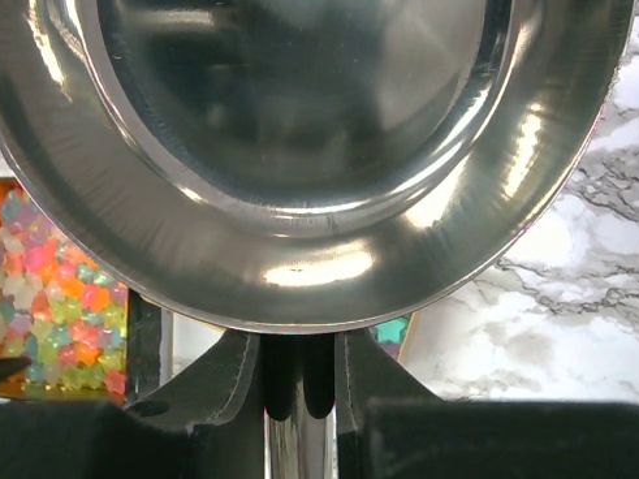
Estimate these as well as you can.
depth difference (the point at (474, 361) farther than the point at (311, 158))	21.4 centimeters
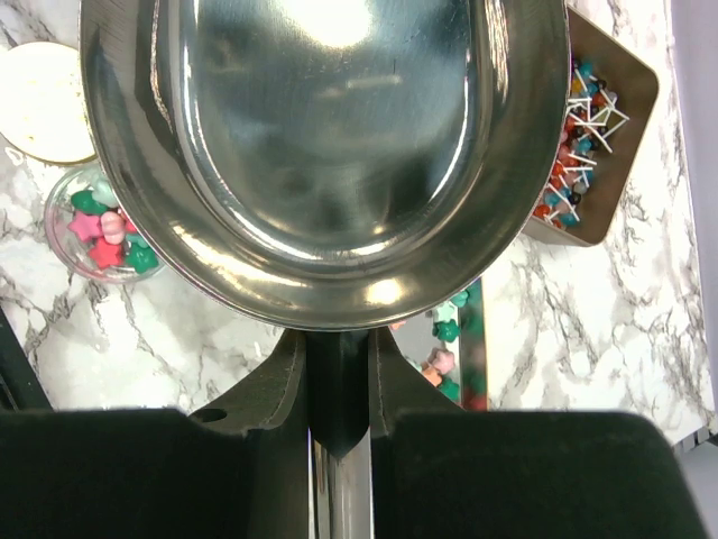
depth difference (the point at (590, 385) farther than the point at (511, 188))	40.4 centimeters
